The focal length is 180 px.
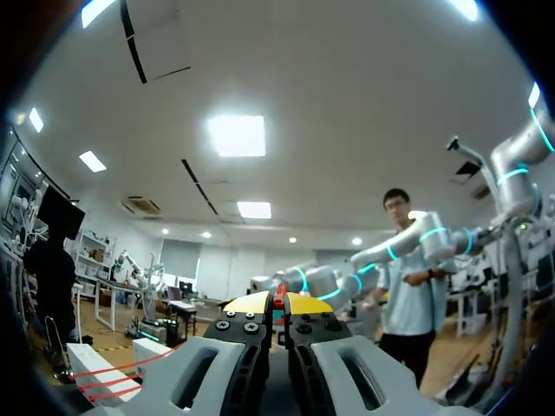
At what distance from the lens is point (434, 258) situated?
495 mm

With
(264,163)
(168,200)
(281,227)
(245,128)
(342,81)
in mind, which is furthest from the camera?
(281,227)

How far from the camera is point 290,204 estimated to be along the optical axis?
3314 mm

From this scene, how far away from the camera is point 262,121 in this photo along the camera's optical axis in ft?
5.557

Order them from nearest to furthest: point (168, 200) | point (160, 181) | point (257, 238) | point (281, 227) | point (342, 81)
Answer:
point (342, 81) < point (160, 181) < point (168, 200) < point (281, 227) < point (257, 238)

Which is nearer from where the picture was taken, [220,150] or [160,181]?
[220,150]

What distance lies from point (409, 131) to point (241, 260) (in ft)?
16.735

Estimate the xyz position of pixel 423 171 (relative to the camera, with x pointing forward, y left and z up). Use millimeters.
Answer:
(2188, -2221, 681)

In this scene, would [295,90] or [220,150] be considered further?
[220,150]

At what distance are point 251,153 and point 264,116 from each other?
0.554m

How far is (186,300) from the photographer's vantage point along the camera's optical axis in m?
2.487

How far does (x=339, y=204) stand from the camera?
327.3cm

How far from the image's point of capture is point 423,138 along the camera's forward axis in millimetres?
1633

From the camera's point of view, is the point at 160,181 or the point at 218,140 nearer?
the point at 218,140

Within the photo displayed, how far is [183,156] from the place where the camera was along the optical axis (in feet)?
7.059

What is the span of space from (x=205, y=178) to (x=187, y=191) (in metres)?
0.622

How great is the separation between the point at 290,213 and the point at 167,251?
4.560 meters

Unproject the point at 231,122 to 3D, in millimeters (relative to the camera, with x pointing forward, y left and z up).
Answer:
(1688, 524, 955)

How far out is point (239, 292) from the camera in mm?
4885

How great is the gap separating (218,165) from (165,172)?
3.109ft

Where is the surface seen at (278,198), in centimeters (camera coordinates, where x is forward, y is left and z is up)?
(313.0, 4.8, 28.2)

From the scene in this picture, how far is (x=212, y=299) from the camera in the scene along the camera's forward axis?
472.3cm

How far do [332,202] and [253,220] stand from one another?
5.729ft
